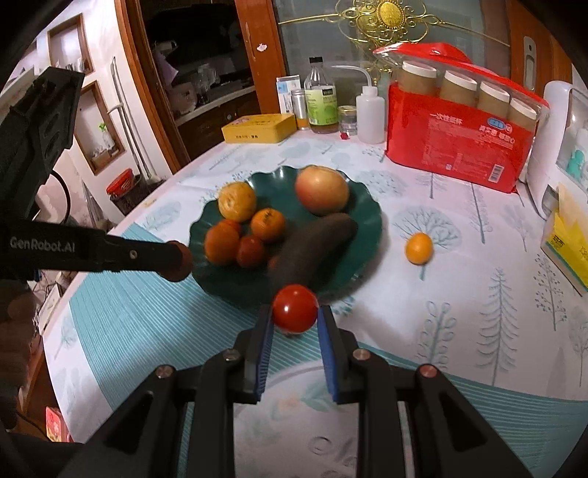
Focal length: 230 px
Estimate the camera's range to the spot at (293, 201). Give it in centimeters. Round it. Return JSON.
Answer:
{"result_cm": 32}
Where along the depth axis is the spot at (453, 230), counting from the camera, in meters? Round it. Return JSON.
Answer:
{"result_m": 0.25}
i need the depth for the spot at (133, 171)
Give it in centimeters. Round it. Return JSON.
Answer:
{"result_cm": 111}
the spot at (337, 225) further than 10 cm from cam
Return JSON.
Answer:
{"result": true}
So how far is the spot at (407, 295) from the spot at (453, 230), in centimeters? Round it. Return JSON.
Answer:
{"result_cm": 13}
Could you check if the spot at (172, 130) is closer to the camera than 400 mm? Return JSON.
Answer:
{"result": false}
